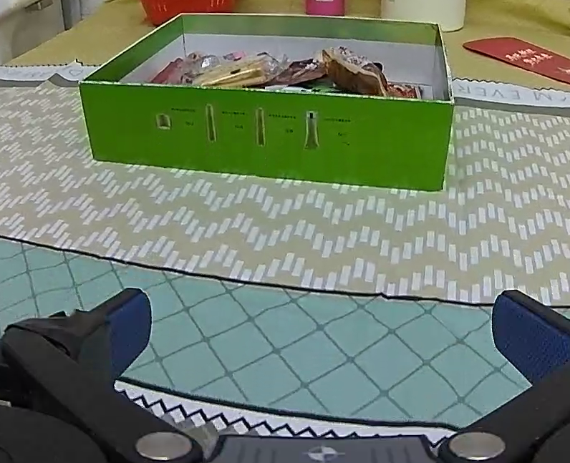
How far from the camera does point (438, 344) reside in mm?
259

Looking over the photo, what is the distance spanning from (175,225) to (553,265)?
24.2 cm

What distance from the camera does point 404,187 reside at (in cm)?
37.3

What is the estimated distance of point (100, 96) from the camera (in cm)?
38.4

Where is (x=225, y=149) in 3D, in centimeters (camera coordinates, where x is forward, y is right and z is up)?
(38.6, -4.4, 6.0)

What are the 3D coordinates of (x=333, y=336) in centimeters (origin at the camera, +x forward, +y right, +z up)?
(26.9, 2.4, -5.4)

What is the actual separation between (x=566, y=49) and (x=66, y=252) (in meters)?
0.70

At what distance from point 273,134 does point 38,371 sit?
0.31 metres

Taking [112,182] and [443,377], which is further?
[112,182]

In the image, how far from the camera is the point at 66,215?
36.2cm

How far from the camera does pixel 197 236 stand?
13.39 inches

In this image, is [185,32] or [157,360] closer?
[157,360]

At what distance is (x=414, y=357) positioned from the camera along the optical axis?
0.25 meters

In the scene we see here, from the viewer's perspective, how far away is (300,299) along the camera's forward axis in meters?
0.29

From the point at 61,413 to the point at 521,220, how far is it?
33.1cm

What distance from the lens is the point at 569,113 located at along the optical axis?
18.67 inches

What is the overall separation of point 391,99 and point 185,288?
0.578 feet

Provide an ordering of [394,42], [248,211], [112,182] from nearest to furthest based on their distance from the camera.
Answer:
[248,211]
[112,182]
[394,42]

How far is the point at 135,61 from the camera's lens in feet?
1.53

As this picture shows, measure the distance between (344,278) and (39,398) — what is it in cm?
24.1

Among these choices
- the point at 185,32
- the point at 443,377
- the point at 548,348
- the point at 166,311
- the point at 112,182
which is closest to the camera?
the point at 548,348

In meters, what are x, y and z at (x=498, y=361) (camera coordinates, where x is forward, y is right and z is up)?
(0.246, 0.104, -0.067)

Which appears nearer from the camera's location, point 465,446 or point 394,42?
point 465,446
